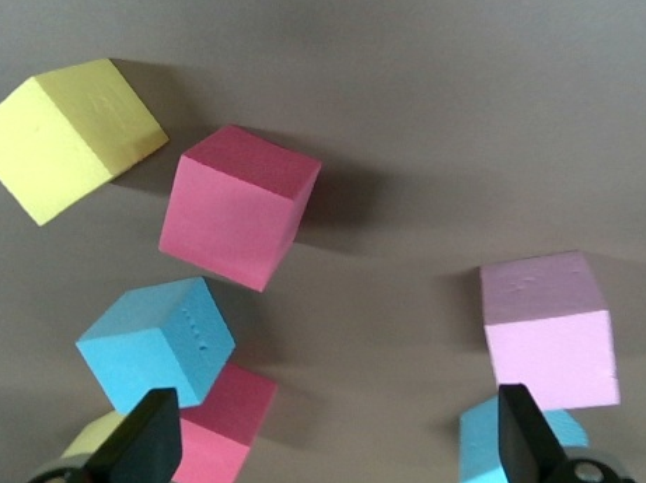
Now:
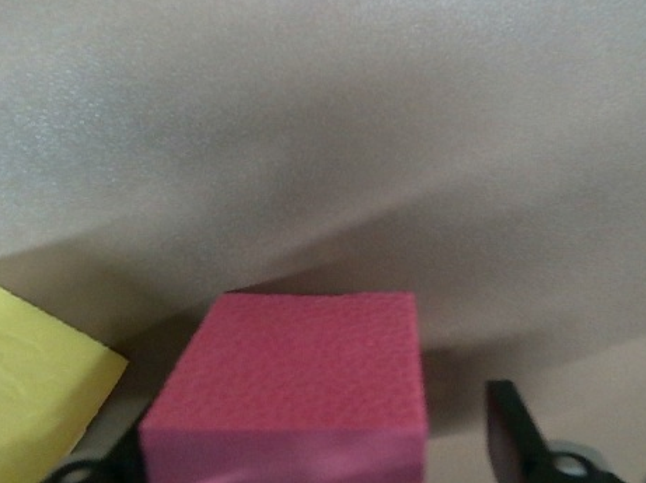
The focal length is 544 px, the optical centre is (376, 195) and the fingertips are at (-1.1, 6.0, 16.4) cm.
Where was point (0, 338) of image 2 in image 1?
[118, 99]
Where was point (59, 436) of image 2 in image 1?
[134, 154]
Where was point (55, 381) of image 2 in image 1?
[136, 130]
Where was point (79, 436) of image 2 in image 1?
[141, 158]
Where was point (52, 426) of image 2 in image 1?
[132, 149]
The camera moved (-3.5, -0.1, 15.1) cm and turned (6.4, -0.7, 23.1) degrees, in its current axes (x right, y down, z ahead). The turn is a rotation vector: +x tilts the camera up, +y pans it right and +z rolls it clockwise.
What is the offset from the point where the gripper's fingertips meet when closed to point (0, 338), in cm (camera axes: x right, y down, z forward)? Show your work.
Same point in image 1: (118, 99)
Lens distortion: small
Without the rotation = (118, 99) rotated by (-6.4, 0.7, -23.1) degrees = (122, 266)
Parallax in x = 122 - 0 = 122 px
Pixels from centre = 122 - 376 = -254 px
Depth = (focal length * move right - pixels from centre * move ahead) / parallax = (544 * (-3.5) - (-254) * 15.1) / 122 = (-1904 - (-3835.4)) / 122 = 1931.4 / 122 = 15.8 cm
Right of the camera = (x - centre x) * depth / focal length = (0 - 376) * 15.8 / 544 = -10.9 cm
Down from the camera = (y - centre y) * depth / focal length = (338 - 195) * 15.8 / 544 = 4.2 cm
Offset = (right, down, depth) - fingertips = (-10.9, 4.2, 15.8) - (-1.1, 6.0, 16.4) = (-9.8, -1.8, -0.6) cm
If I closed now, would that point be between the fingertips? no
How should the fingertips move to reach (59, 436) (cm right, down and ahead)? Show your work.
Same point in image 1: (134, 154)
Lens distortion: small
Without the rotation = (134, 154) rotated by (-6.4, 0.7, -23.1) degrees = (155, 310)
Parallax in y = 310 - 436 = -126 px
Pixels from centre = 310 - 195 = 115 px
Depth = (focal length * move down - pixels from centre * move ahead) / parallax = (544 * (-0.1) - 115 * 15.1) / (-126) = (-54.4 - 1736.5) / (-126) = -1790.9 / (-126) = 14.2 cm
Right of the camera ≈ -8.4 cm
Down from the camera ≈ 6.4 cm
Offset = (right, down, depth) - fingertips = (-8.4, 6.4, 14.2) - (-1.1, 6.0, 16.4) = (-7.3, 0.4, -2.2) cm
If I closed now, would that point be between the fingertips? no
